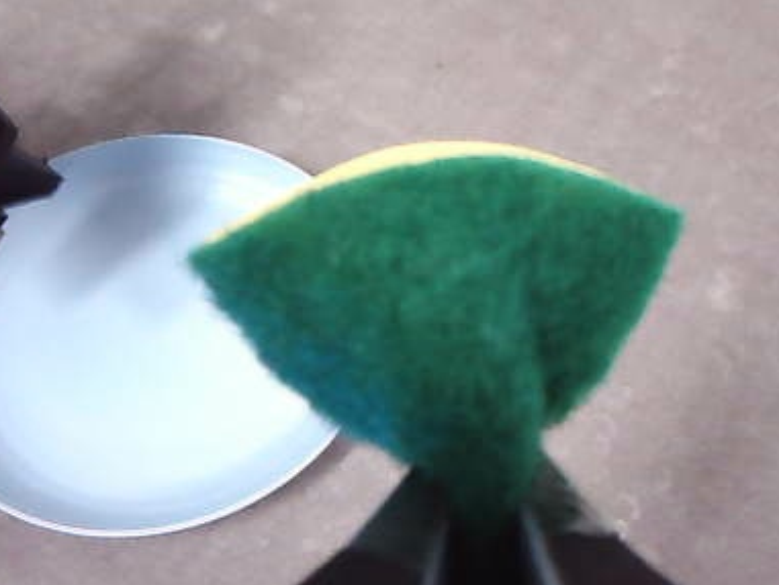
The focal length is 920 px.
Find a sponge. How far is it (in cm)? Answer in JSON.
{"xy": [440, 291], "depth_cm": 10.1}
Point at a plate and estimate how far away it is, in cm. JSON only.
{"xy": [82, 383], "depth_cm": 40.5}
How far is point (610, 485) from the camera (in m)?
0.419
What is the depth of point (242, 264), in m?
0.104
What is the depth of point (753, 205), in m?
0.507
